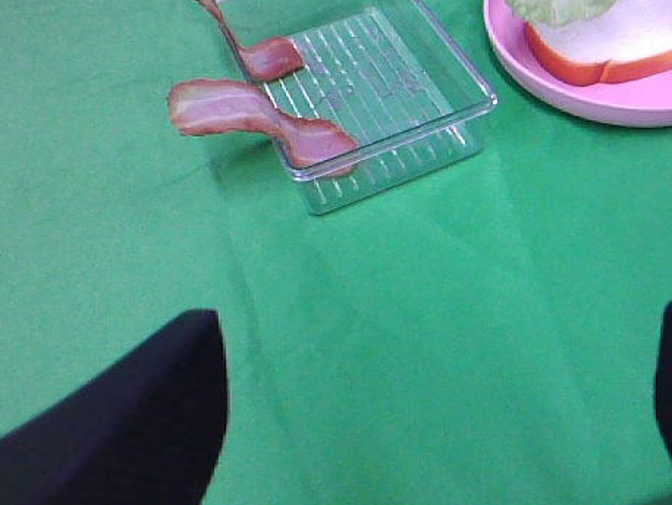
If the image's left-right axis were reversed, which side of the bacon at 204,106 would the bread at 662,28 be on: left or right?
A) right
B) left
B
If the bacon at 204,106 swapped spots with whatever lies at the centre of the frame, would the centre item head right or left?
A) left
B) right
A
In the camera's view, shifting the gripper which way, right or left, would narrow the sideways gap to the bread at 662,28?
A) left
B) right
B
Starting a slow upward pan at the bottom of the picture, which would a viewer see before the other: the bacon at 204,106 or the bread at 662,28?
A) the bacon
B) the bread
A
